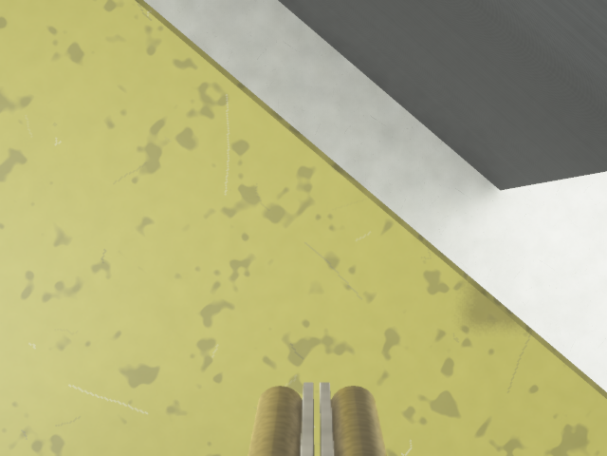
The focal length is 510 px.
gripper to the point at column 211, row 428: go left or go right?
Left.
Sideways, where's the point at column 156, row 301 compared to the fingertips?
4.6 centimetres to the left.
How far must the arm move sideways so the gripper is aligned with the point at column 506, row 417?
5.8 centimetres to the right.
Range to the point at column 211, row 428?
~14.8 centimetres.
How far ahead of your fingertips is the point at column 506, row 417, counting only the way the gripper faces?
~5.8 centimetres.
